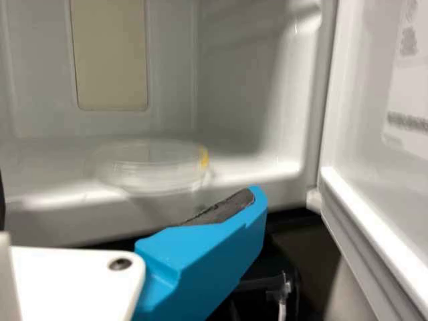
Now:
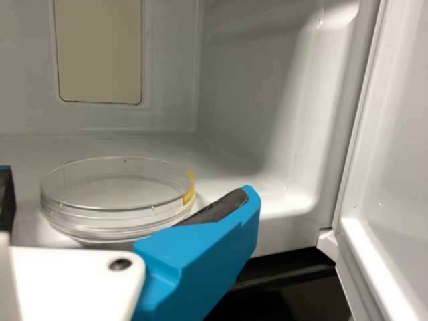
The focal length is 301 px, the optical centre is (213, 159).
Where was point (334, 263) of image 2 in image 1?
[321, 215]
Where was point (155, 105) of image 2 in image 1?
[160, 109]
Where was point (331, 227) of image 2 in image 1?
[316, 185]
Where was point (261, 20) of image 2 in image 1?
[249, 30]
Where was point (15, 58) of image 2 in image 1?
[39, 74]
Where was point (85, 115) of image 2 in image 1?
[101, 120]
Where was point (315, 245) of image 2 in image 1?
[304, 201]
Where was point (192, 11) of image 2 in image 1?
[188, 26]
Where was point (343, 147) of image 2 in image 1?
[319, 122]
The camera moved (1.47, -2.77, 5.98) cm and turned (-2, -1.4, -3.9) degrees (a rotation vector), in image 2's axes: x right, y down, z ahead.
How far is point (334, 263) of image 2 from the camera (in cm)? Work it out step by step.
In image 1: (321, 215)
Lens distortion: small
With the camera's turn undone = (321, 215) rotated by (2, 1.4, 3.9) degrees = (325, 212)
Shift in y = 212 - 263 = -51 px
Pixels from centre = 212 - 159 = 53 px
Depth = (focal length × move down - pixels from centre × move ahead) / shift = (301 × (-2.77) - 53 × 5.98) / (-51) = (-833.77 - 316.94) / (-51) = -1150.71 / (-51) = 22.6 cm
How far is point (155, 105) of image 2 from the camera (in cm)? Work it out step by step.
In image 1: (160, 109)
Lens distortion: small
With the camera's turn undone = (160, 109) rotated by (2, 1.4, 3.9) degrees = (171, 95)
Shift in x = 171 - 155 = 16 px
Pixels from centre = 171 - 213 = -42 px
Depth = (focal length × move right - pixels from centre × move ahead) / shift = (301 × 1.47 - (-42) × 5.98) / 16 = (442.47 - (-251.16)) / 16 = 693.63 / 16 = 43.4 cm
